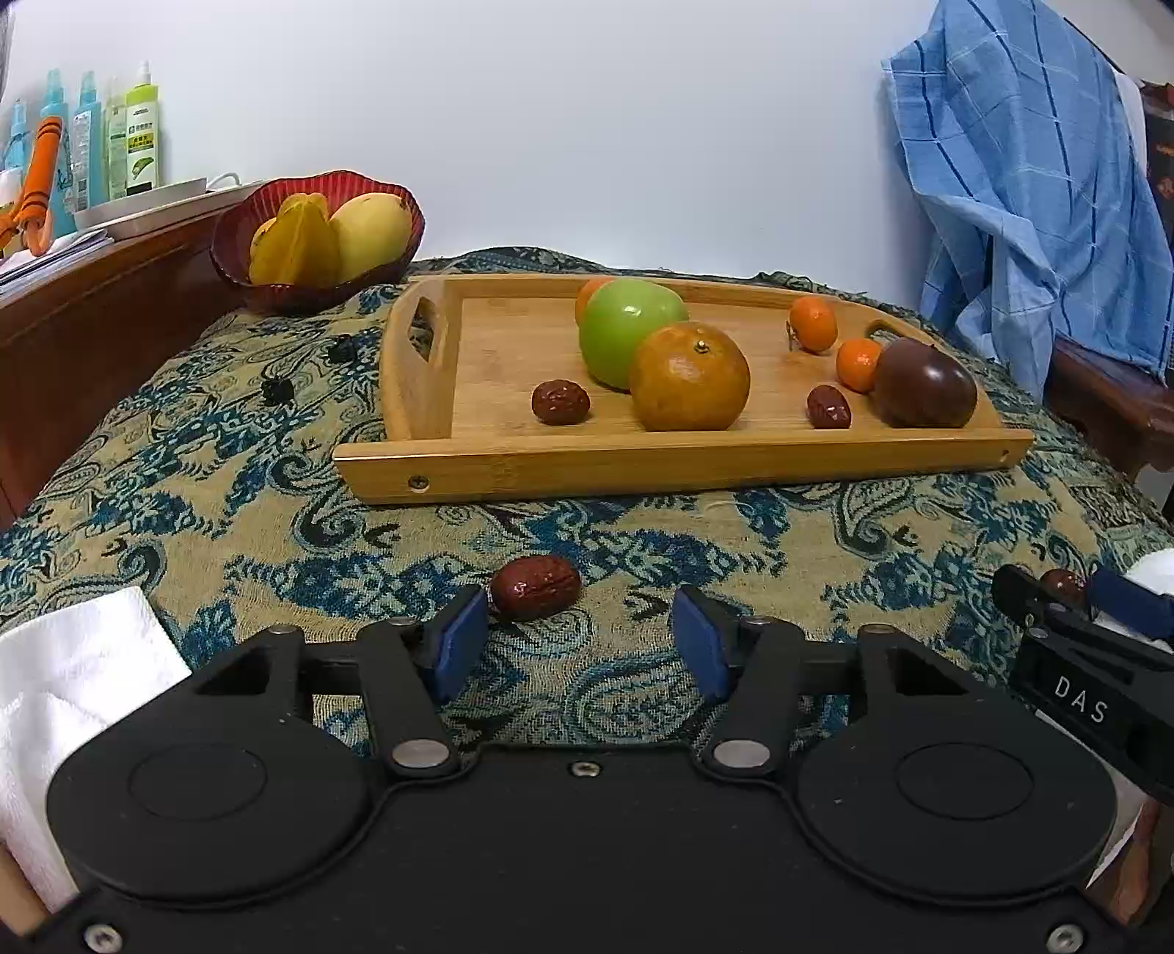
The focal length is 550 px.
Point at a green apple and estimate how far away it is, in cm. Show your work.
Location: (623, 324)
Edges: (587, 368), (659, 285)
Size in the image = √((659 - 587)² + (368 - 285)²) = 110 px
True size ≈ 5.8 cm
Distance from the camera = focal length × true size / size in the image = 550 × 5.8 / 110 = 29.0 cm
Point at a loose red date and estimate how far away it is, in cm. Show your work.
Location: (536, 588)
Edges: (530, 556), (541, 618)
Size in the image = √((541 - 530)² + (618 - 556)²) = 63 px
True size ≈ 2.0 cm
Distance from the camera = focal length × true size / size in the image = 550 × 2.0 / 63 = 17.5 cm
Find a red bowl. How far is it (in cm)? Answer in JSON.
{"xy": [242, 271], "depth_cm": 42.4}
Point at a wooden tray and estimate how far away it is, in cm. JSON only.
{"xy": [660, 470], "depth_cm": 22.2}
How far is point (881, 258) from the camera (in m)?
0.75
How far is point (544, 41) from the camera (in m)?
0.55
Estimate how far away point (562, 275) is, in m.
0.42
